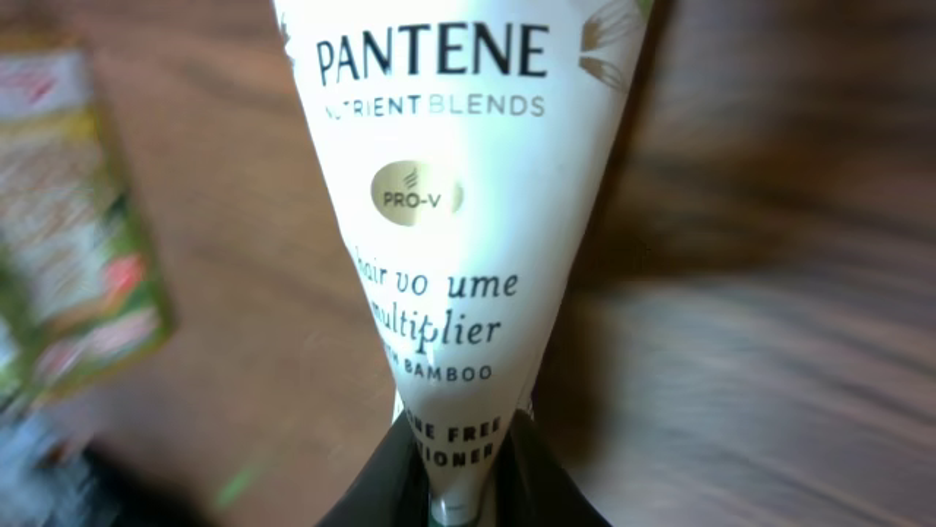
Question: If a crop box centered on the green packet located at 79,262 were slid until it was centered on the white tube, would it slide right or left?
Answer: right

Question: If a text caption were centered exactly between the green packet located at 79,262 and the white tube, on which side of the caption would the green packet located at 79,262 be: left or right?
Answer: left

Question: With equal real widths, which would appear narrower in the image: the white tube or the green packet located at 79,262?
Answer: the green packet

